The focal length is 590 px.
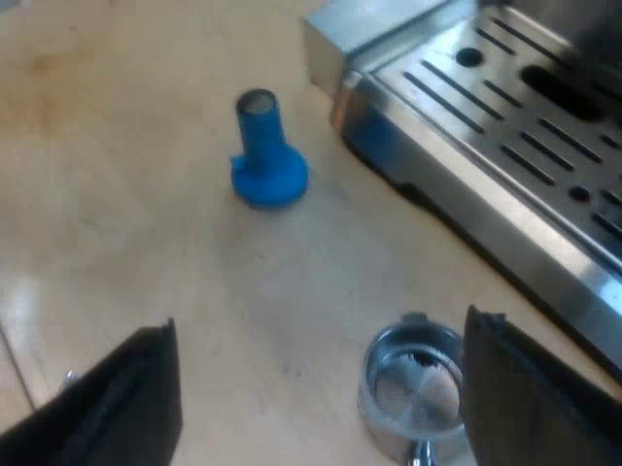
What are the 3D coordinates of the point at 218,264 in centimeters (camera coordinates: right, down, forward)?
(-6.4, 1.3, 37.5)

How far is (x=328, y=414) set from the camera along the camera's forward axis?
0.32m

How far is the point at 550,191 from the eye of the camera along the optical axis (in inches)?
12.15

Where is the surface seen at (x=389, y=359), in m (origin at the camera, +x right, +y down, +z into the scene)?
(0.036, 0.061, 0.311)

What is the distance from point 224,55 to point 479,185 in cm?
27.8

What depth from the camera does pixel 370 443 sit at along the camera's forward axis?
0.30 meters

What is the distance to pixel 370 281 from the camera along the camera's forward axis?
14.27 inches

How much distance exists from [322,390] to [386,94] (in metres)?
0.18

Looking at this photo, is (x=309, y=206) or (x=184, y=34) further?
(x=184, y=34)

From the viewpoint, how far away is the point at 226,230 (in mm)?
391

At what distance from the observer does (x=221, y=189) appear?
1.350 ft

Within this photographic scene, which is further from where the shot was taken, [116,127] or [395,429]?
[116,127]

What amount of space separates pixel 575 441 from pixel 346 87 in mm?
318

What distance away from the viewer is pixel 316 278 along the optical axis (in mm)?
366

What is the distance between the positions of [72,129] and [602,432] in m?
0.45

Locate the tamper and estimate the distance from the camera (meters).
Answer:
[265, 155], 0.366 meters

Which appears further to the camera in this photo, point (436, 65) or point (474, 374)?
point (436, 65)

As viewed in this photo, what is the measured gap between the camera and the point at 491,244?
1.085 feet
